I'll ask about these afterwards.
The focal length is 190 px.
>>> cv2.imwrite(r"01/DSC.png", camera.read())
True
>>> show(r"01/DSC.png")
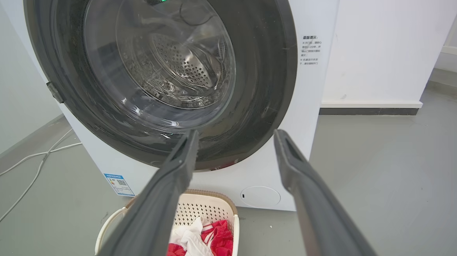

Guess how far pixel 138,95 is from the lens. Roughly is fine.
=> It's about 450 mm away.
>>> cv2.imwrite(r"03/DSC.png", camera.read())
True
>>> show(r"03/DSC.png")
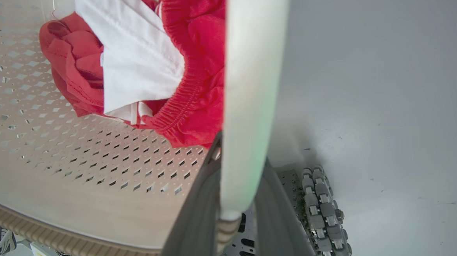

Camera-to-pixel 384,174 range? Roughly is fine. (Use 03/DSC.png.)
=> I'd say 211 mm.
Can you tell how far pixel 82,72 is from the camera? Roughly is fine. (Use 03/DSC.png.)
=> It's roughly 183 mm from the lens.
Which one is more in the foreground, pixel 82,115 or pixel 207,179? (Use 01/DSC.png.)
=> Pixel 82,115 is nearer.
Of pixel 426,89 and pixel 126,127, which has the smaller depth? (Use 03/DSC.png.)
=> Pixel 426,89 is closest.
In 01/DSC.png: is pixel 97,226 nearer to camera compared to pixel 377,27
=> Yep
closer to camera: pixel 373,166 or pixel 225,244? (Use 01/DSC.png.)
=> Pixel 225,244 is closer.
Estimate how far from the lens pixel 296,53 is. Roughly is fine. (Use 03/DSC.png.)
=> Around 189 mm.
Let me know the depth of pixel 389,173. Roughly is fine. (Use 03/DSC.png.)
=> Maybe 208 mm.
